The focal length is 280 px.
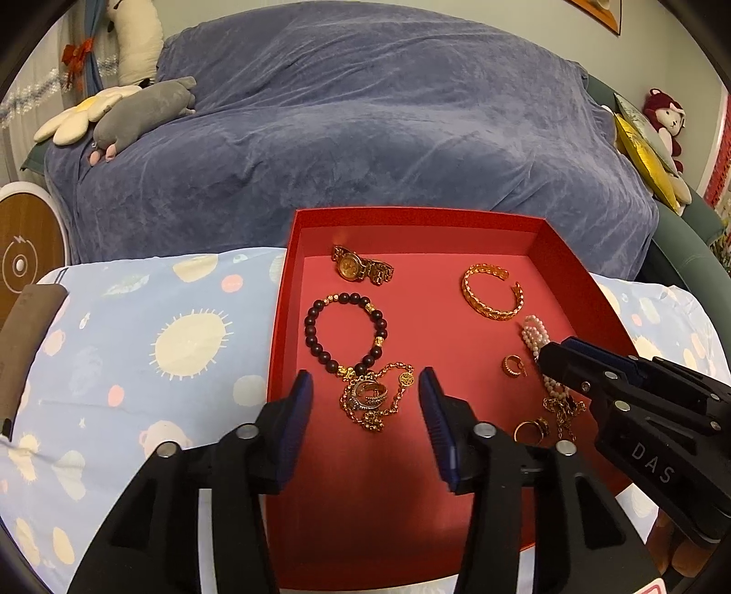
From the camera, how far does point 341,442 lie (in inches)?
5.79

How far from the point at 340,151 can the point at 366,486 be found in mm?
606

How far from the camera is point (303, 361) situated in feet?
0.59

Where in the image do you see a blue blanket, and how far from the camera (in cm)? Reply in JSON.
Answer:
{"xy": [365, 114], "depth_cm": 60.1}

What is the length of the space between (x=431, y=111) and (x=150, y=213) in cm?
85.1

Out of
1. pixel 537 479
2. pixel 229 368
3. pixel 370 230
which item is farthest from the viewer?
pixel 370 230

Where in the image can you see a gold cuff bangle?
(490, 292)

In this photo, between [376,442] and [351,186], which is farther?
[351,186]

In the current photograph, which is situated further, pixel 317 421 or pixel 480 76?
pixel 480 76

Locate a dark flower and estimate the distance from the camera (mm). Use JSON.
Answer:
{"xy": [529, 430], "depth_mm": 150}

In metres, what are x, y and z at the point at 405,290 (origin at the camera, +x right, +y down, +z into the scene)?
(0.031, -0.013, 0.225)

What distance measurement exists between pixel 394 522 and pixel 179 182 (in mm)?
770

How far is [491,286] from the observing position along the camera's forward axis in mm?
233

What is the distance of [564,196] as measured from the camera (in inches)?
23.29

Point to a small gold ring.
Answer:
(513,366)

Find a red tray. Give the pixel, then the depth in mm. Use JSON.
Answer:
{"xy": [411, 216], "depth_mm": 226}

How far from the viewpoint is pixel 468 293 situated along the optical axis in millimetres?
219

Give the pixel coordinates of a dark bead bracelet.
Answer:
[347, 331]

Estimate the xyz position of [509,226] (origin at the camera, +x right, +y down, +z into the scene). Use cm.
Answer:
(13.5, -7.7, 23.8)

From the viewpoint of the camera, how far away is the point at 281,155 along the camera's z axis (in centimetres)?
54.2

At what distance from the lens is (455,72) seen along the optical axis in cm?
70.3

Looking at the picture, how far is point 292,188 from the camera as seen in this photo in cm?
58.5

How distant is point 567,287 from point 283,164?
0.58m
